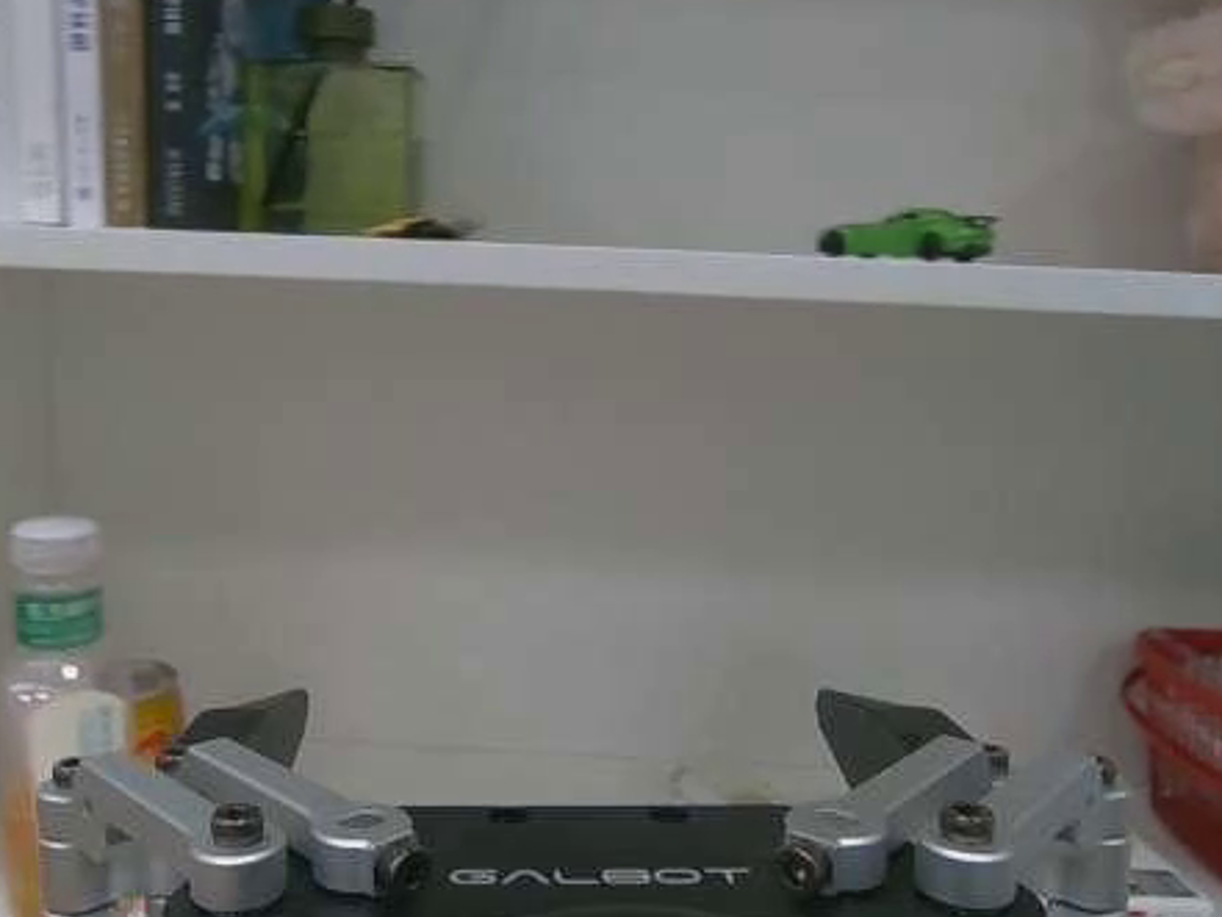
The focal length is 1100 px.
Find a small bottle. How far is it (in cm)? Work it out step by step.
Position in the image: (56, 716)
Endpoints: (1, 727), (126, 727)
Span in the image = 126 - 1 = 125 px
Physical span: about 5.7 cm
Distance from the camera = focal length * physical span / span in the image = 1100 * 5.7 / 125 = 50.2 cm
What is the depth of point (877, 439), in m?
0.710
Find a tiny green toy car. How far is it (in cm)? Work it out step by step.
Position in the image: (932, 236)
Endpoints: (824, 234), (993, 234)
Span in the image = 993 - 824 = 169 px
Physical span: about 7.7 cm
Distance from the camera = focal length * physical span / span in the image = 1100 * 7.7 / 169 = 50.1 cm
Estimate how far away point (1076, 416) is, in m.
0.702
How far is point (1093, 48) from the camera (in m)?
0.658
